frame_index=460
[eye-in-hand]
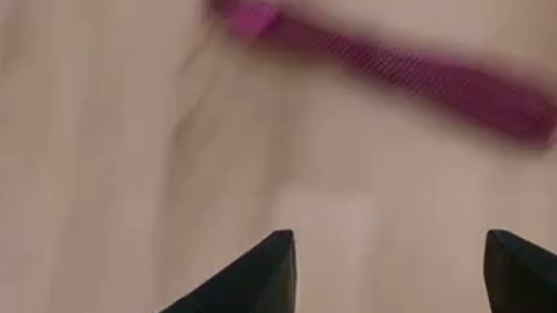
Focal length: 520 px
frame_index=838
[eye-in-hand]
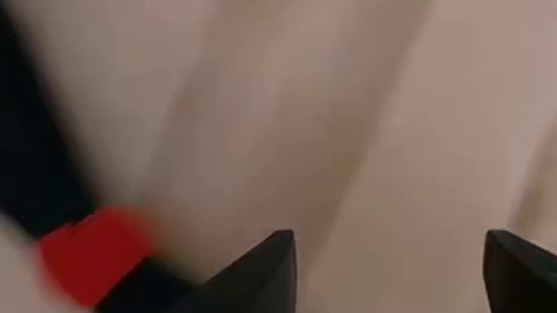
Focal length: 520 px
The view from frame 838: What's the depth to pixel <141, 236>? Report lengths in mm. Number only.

132

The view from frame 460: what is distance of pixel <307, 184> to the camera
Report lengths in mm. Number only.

229

